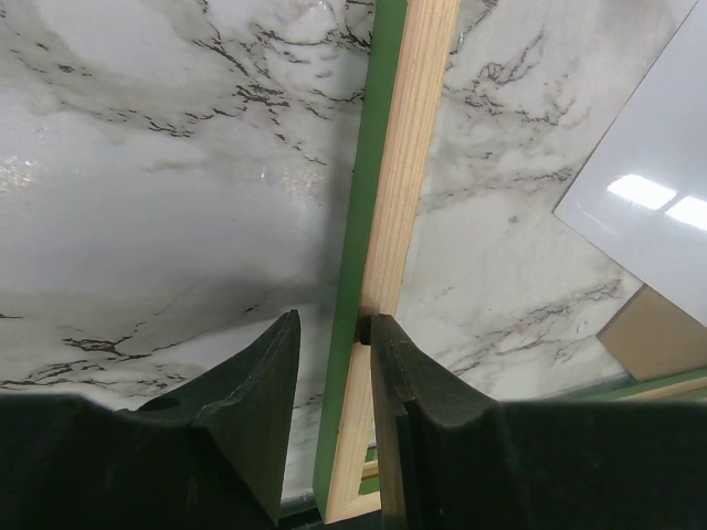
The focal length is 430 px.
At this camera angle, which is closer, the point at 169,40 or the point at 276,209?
the point at 169,40

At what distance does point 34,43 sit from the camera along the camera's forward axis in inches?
3.77

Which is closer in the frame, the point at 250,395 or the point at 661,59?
the point at 250,395

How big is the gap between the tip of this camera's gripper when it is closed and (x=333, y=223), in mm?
35

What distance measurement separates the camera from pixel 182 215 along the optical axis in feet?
0.415

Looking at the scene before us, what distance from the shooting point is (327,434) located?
0.605 ft

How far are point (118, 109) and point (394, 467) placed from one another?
105 mm

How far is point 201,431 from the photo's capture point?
2.00 inches

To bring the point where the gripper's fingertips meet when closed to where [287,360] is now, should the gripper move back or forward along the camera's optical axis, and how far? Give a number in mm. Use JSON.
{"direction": "back", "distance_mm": 37}

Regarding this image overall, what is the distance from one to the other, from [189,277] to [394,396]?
85 mm

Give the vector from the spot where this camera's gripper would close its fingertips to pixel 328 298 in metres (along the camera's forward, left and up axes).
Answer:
(0.014, 0.004, 0.008)

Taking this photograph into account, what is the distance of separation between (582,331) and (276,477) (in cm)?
21.5

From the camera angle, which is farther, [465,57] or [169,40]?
[465,57]

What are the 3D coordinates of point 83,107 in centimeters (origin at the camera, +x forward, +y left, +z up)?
(10.5, 6.7, 4.0)

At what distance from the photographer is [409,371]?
9.2 centimetres

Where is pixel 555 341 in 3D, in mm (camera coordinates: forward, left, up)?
(243, -112, -40)

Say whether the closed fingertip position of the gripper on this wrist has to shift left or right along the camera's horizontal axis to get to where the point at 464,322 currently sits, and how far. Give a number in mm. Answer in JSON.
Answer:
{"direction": "right", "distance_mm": 57}

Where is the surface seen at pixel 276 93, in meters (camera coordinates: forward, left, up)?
(0.121, 0.022, 0.050)

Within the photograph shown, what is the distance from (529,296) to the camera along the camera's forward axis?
0.214 meters

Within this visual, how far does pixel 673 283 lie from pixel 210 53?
287mm

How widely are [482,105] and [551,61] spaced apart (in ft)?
0.103

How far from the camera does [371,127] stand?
0.132 meters

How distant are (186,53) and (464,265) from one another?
0.129m

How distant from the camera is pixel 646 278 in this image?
249 millimetres

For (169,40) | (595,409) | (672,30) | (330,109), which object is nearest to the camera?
(595,409)

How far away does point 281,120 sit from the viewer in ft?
0.412

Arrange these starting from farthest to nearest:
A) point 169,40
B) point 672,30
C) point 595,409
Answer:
point 672,30, point 169,40, point 595,409
